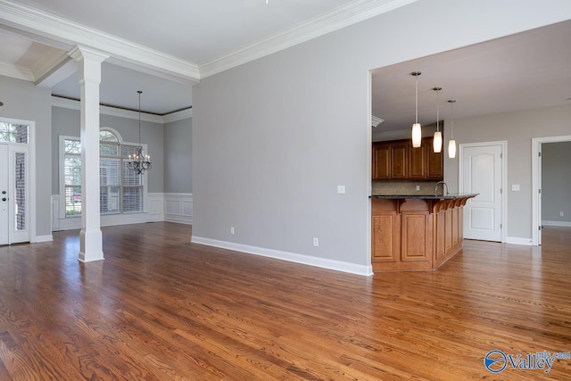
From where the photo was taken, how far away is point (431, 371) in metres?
1.97

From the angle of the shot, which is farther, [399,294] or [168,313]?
[399,294]

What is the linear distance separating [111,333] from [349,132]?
131 inches

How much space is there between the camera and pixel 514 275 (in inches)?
163

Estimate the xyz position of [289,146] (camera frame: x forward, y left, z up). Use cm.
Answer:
(484, -6, 66)

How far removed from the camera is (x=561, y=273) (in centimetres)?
421

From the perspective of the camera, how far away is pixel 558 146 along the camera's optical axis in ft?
30.6

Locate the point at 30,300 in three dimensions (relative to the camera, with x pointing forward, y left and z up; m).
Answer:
(3.19, 2.53, -1.09)

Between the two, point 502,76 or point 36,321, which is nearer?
point 36,321

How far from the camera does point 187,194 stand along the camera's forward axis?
9.67 meters

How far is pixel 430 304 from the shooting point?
3.09 meters

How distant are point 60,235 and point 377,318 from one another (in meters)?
7.64

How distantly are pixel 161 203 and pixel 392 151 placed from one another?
733 centimetres

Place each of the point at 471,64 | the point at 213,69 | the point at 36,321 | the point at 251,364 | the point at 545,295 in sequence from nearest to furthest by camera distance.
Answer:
the point at 251,364
the point at 36,321
the point at 545,295
the point at 471,64
the point at 213,69

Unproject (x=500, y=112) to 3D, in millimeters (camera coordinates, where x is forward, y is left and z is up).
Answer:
(6711, -4482, 1622)

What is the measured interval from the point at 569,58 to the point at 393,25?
7.51 feet

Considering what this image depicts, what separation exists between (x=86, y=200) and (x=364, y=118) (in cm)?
420

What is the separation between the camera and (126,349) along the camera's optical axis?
2242mm

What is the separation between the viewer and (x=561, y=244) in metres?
6.42

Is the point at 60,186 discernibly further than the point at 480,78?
Yes

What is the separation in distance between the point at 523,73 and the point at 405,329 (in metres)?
4.16

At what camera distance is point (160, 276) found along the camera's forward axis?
13.4 ft

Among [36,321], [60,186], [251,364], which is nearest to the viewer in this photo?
[251,364]
